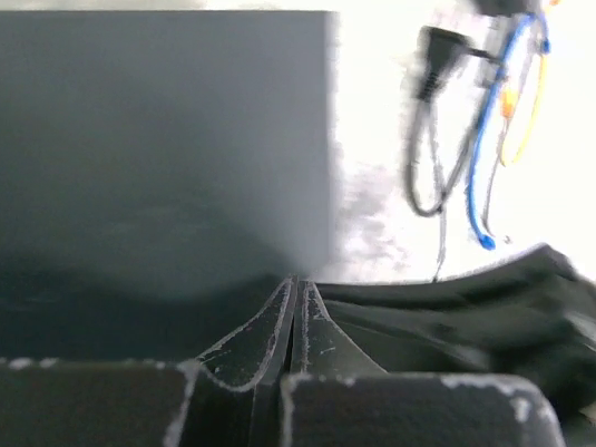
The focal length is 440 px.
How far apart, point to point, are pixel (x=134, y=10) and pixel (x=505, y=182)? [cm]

~52.5 cm

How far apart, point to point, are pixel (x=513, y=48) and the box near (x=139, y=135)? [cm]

~39.9 cm

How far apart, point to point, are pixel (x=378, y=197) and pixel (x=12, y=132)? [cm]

~20.0 cm

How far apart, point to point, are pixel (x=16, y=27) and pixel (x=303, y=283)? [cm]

~9.7 cm

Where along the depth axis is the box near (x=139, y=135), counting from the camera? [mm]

Estimated at 124 mm.

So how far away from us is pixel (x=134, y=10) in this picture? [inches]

Somewhere near 4.7 in.

